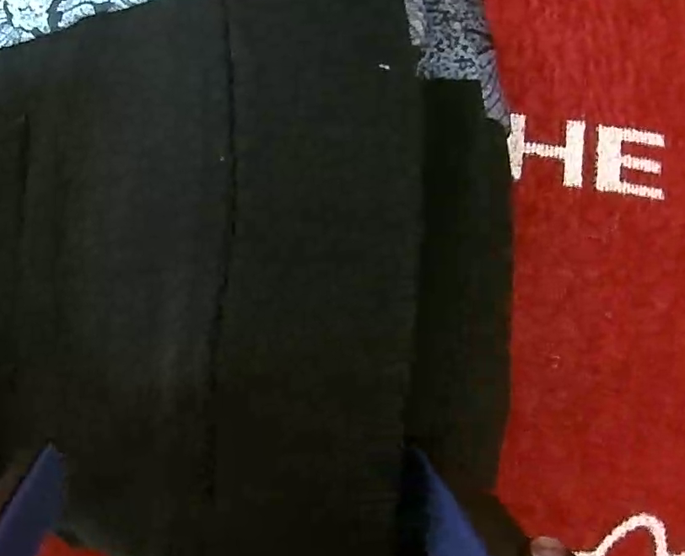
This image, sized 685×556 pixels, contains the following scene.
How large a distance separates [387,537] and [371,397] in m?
0.032

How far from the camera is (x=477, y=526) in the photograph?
0.083 m

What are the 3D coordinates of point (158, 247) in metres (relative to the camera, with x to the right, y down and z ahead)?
(-0.044, -0.008, 0.118)

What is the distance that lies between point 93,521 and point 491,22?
214 millimetres

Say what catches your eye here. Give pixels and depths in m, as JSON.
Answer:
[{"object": "pants", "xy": [175, 257], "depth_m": 0.117}]

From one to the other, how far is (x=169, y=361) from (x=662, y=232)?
0.161m

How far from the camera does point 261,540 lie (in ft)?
0.357

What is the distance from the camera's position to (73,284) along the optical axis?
126 millimetres

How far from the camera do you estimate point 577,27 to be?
167mm

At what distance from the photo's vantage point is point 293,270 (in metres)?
0.110

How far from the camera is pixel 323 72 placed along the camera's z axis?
110 mm

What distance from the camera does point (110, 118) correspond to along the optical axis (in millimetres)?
125

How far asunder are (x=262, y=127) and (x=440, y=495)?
8.7 cm

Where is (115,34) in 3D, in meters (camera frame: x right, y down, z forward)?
(-0.062, -0.071, 0.127)

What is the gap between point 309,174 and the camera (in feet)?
0.363
